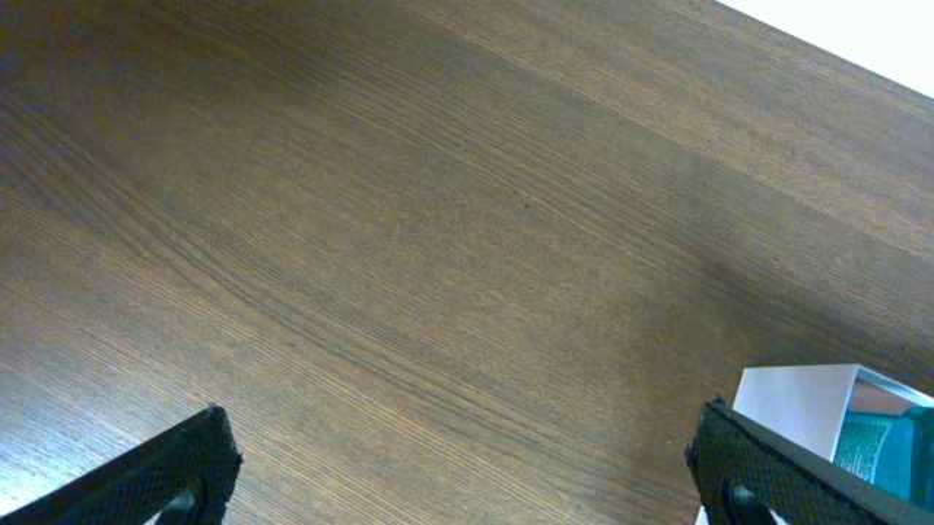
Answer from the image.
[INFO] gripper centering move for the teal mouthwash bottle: 7.8 inches right; 4.0 inches down
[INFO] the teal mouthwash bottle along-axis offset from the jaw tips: 3.6 inches
